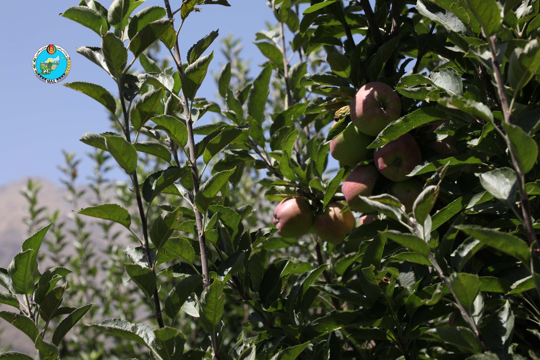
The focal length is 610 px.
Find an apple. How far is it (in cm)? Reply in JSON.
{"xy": [374, 108], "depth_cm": 92.6}
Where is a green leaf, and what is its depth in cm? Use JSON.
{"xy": [407, 125], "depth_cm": 85.8}
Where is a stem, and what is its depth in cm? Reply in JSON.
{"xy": [140, 211], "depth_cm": 80.9}
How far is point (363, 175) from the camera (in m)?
0.992
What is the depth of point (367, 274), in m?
0.816
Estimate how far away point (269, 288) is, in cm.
94.1
